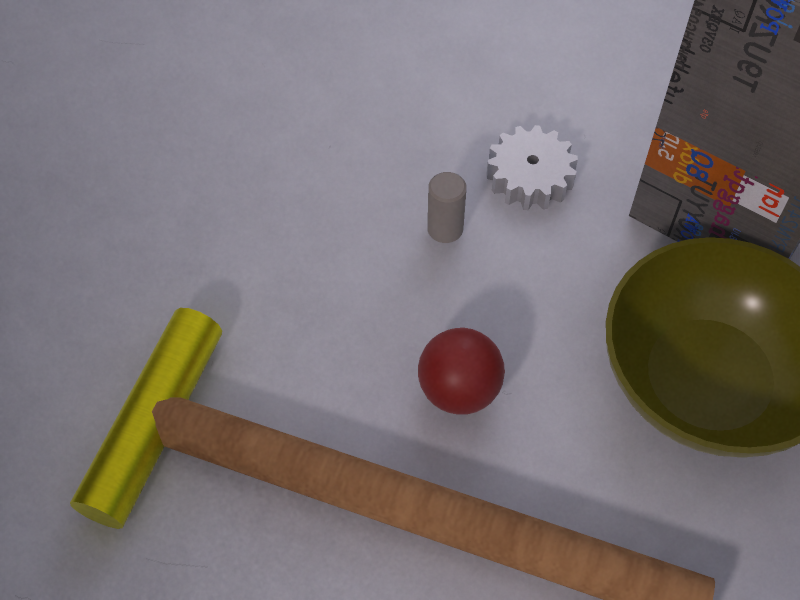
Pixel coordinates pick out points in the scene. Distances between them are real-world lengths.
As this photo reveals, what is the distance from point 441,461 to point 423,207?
154 millimetres

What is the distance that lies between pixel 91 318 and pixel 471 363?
20.9cm

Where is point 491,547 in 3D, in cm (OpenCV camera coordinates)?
(4.1, 11.1, 47.6)

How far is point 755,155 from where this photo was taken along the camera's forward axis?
502mm

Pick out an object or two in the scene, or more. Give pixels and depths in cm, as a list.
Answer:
- cylinder (446,207): 55.6 cm
- gear (531,167): 59.5 cm

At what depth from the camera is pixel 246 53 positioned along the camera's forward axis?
0.661 metres

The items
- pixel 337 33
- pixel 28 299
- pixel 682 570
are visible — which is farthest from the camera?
pixel 337 33

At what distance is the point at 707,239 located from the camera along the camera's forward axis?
1.763 feet

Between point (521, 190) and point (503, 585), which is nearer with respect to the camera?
point (503, 585)

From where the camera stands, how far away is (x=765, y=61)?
45.8 cm

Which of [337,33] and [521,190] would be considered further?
[337,33]

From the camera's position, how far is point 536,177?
592mm

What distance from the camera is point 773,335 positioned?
54.4 centimetres

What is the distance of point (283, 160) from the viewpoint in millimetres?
617

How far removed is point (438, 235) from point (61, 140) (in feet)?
0.768

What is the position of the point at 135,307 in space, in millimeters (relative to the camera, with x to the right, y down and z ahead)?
(-142, 4, 566)

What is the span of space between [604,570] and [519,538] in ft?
0.129

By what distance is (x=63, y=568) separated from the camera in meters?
0.493
